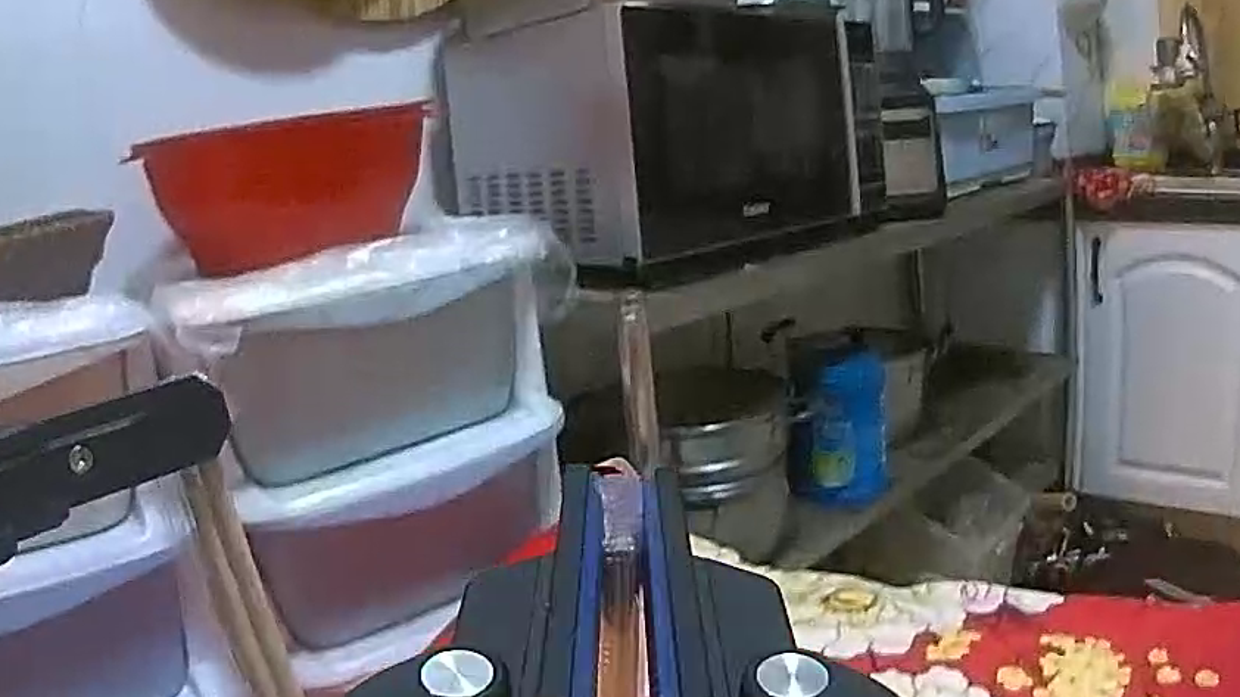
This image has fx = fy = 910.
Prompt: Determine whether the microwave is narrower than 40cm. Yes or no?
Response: Yes

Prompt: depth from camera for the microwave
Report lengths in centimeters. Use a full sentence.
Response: The depth of the microwave is 90.0cm.

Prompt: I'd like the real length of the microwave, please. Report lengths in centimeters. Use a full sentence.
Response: The physical length of the microwave comes to roughly 50.3cm.

